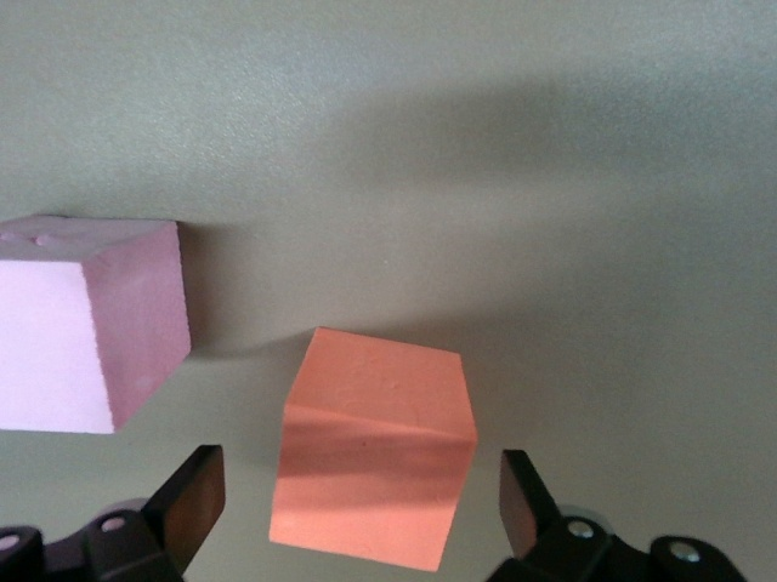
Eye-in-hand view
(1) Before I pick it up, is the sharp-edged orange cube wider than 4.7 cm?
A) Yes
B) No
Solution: A
